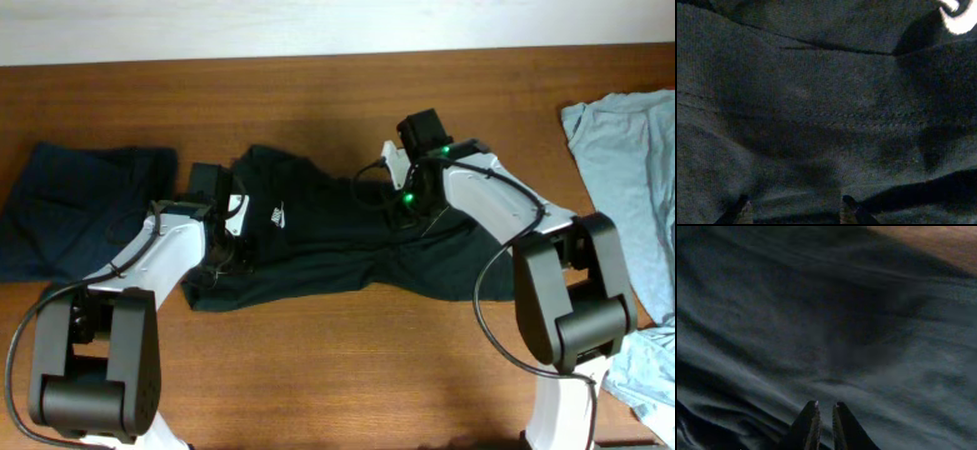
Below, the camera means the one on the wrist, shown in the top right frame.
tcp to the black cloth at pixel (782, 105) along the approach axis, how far roughly 1.3 centimetres
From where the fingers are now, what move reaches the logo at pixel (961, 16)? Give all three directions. right 5.8 centimetres, up 7.2 centimetres, forward 1.9 centimetres
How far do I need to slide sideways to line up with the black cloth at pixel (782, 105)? left 0.5 centimetres
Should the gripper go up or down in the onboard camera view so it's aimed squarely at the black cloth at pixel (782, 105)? up
